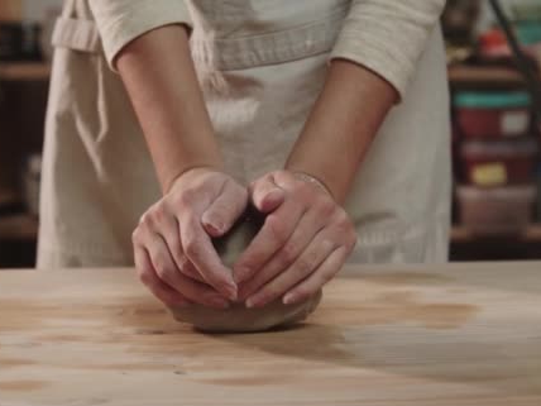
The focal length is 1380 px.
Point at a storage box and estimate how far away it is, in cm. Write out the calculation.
Location: (496, 208)
Endpoints: (459, 209), (532, 206)
Span in pixels = sqrt((532 - 459)**2 + (209 - 206)**2) = 73 px
Physical span ~ 17.2 cm
Distance from the camera = focal length * physical span / span in pixels = 1380 * 17.2 / 73 = 325.2 cm
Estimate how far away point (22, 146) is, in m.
3.570
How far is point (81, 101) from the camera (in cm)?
176.2
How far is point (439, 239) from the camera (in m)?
1.754
